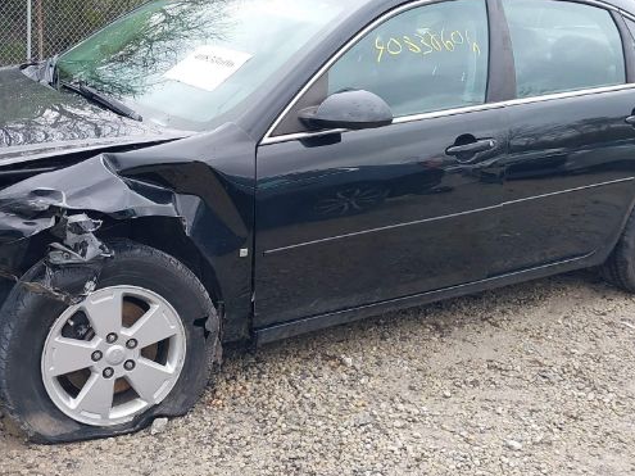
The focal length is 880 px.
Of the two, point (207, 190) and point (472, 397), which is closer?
point (207, 190)

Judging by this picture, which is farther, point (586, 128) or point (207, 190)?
point (586, 128)

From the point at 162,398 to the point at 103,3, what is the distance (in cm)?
757

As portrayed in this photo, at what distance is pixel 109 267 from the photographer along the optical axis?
3066 millimetres

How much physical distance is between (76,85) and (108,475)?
1743 millimetres

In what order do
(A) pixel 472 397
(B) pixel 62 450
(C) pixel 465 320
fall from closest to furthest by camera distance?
(B) pixel 62 450, (A) pixel 472 397, (C) pixel 465 320

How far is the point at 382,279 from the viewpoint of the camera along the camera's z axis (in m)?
3.89

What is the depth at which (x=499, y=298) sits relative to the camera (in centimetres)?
496

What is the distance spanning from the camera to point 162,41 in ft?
13.3

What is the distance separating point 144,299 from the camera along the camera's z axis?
3216 mm

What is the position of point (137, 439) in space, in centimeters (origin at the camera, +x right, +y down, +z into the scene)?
(-67, 75, 329)

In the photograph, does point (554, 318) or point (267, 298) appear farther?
point (554, 318)

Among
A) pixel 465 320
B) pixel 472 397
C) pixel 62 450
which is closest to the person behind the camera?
pixel 62 450

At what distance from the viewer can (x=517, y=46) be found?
4.23 m

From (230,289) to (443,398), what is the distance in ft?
3.55

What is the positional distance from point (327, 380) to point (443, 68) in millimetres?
1477

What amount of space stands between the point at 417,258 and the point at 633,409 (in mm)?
1134

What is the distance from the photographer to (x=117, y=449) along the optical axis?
3210 mm

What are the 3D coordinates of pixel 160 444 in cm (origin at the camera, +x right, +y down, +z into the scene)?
(-58, 77, 328)

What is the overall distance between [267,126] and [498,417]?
1.56m

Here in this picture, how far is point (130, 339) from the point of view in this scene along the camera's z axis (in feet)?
10.5

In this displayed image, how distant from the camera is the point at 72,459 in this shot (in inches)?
123

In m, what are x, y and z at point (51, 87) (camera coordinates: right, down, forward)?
(-1.20, -0.68, 3.91)
